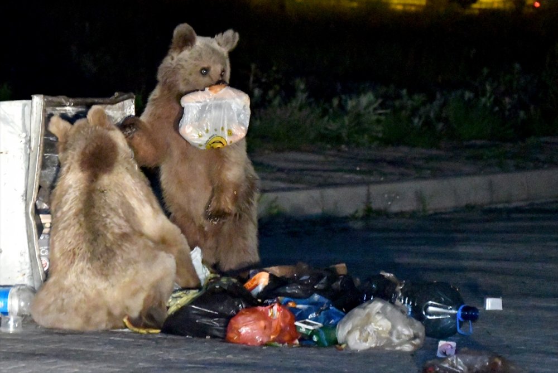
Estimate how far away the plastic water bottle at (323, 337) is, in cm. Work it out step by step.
Endpoints: (310, 334), (336, 334)
True size ~ 13.3 cm
Size in pixels = 336 - 310 = 26 px
Focal length ~ 1870 px
Distance = focal length * true size / size in pixels = 1870 * 13.3 / 26 = 956.6 cm
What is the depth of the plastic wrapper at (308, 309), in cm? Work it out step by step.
Endpoints: (281, 303), (345, 313)
True size ~ 34.3 cm
Size in pixels = sqrt((345 - 281)**2 + (313 - 303)**2) = 65 px
Distance = focal length * true size / size in pixels = 1870 * 34.3 / 65 = 986.8 cm
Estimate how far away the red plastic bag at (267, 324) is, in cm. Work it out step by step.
Endpoints: (225, 337), (299, 333)
True size ~ 36.7 cm
Size in pixels = sqrt((299 - 225)**2 + (337 - 333)**2) = 74 px
Distance = focal length * true size / size in pixels = 1870 * 36.7 / 74 = 927.4 cm
